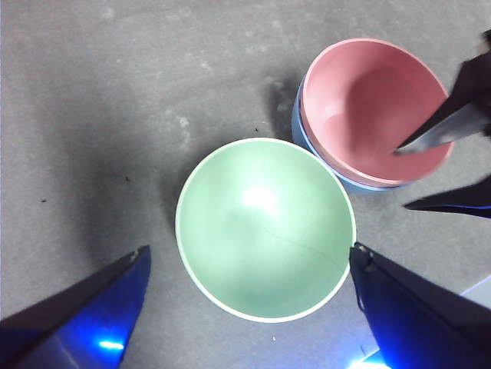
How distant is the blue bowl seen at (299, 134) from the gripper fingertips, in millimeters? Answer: 222 millimeters
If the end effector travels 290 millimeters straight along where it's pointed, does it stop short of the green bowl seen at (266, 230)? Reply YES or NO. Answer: NO
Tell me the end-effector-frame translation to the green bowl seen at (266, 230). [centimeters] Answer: Right 1.5 centimeters, down 9.4 centimeters, forward 19.9 centimeters
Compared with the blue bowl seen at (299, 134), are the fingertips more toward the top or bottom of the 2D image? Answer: Bottom
